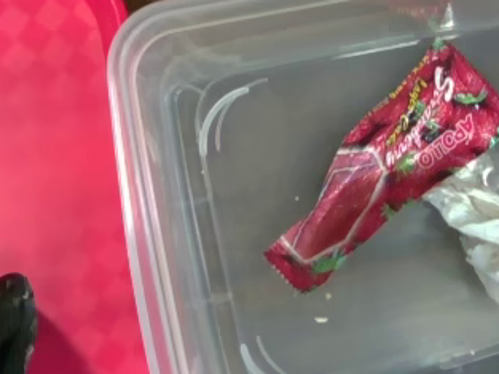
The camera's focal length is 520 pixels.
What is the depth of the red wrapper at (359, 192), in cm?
24.9
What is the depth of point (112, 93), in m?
0.143
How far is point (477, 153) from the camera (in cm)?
25.0
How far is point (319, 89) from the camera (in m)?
0.257
